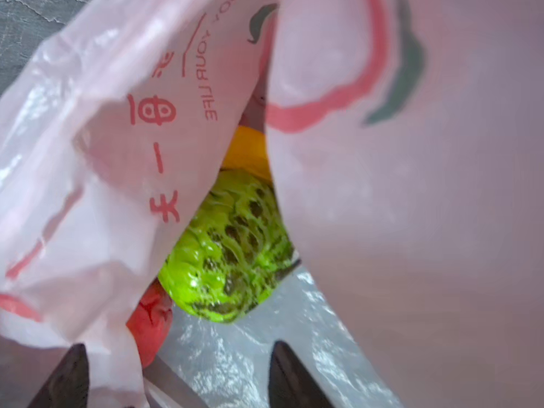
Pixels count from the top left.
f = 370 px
Question: Does the camera see the spot at pixel (16, 42) from a shorter distance than the spot at pixel (242, 289)? Answer yes or no.
Answer: No

Question: From where this photo was taken, how far away is the spot at pixel (1, 2)?
Answer: 0.246 m

Question: Which has the lower depth value, the spot at pixel (344, 350) or the spot at pixel (228, 196)?
Answer: The spot at pixel (228, 196)

